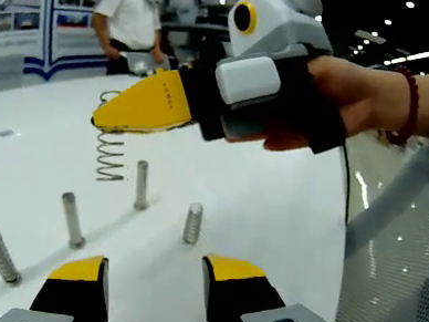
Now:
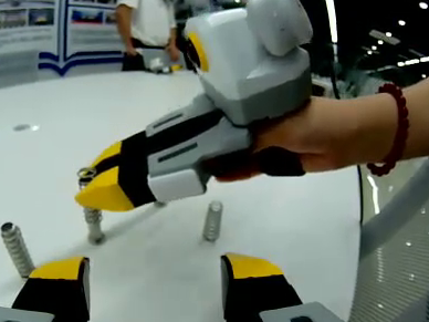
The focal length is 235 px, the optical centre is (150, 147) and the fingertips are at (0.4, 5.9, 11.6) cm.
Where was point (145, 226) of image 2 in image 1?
[125, 229]
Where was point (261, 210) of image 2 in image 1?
[243, 211]
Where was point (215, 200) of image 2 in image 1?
[195, 203]
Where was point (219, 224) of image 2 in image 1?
[199, 227]
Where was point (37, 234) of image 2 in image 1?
[19, 239]
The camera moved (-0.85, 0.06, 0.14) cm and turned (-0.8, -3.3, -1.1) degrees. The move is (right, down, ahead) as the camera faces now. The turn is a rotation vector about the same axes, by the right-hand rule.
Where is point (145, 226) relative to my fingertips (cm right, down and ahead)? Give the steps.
Match in image 1: (125, 229)
Lens distortion: small
Without the rotation = (125, 229) rotated by (0.8, 3.3, 1.1) degrees = (137, 225)
Shift in x = 137 − 145 = -8 px, too small to triangulate
Depth by eye ≈ 23.2 cm
Right of the camera ≈ -0.6 cm
Down from the camera ≈ 8.1 cm
From the fingertips = (right, down, depth) − fingertips = (-0.6, 8.1, 23.2) − (0.4, 5.9, 11.6) = (-1.0, 2.2, 11.6) cm
Between the fingers? no
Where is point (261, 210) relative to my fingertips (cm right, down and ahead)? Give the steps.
Match in image 1: (243, 211)
Lens distortion: too large to triangulate
Depth by eye ≈ 25.8 cm
Right of the camera ≈ 13.6 cm
Down from the camera ≈ 7.7 cm
From the fingertips = (right, down, depth) − fingertips = (13.6, 7.7, 25.8) − (0.4, 5.9, 11.6) = (13.2, 1.8, 14.2) cm
Between the fingers? no
